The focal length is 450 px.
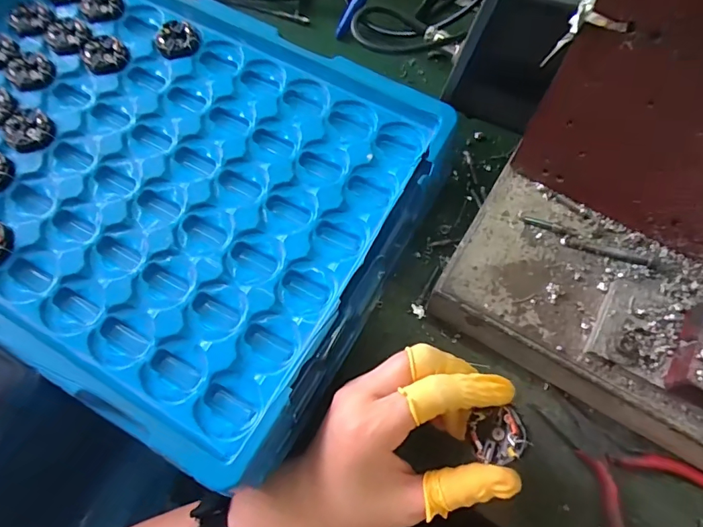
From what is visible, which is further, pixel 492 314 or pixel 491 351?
pixel 491 351

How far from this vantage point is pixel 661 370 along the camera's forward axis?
0.775 feet

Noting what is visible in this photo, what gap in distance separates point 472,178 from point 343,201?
0.116 m

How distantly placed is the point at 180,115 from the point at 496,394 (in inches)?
11.18

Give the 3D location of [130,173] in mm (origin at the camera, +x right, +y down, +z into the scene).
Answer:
(-153, -62, 312)

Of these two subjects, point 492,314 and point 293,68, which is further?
point 293,68

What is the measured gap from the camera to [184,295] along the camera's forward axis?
0.279 metres

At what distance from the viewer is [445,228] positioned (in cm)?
33.6

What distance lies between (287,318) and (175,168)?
0.450ft

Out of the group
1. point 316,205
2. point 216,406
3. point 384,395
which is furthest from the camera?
point 316,205

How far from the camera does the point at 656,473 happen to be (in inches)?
10.84

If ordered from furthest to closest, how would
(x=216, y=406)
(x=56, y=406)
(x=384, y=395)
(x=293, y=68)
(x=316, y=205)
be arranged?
(x=56, y=406) > (x=293, y=68) > (x=316, y=205) > (x=216, y=406) > (x=384, y=395)

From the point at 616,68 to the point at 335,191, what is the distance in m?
0.170

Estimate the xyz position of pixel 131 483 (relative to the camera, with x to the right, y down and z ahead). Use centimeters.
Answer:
(-26.5, 26.5, 54.4)

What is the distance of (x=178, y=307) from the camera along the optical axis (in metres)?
0.276

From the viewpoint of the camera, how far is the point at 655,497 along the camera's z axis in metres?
0.271

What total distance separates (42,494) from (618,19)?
0.584 meters

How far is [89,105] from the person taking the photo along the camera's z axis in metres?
0.341

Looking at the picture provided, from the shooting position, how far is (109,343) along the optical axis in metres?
0.268

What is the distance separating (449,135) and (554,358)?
15.4cm

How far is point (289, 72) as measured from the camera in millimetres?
341

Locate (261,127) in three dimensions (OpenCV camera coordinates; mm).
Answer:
(-65, -98, 327)

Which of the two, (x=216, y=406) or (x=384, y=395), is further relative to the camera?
(x=216, y=406)
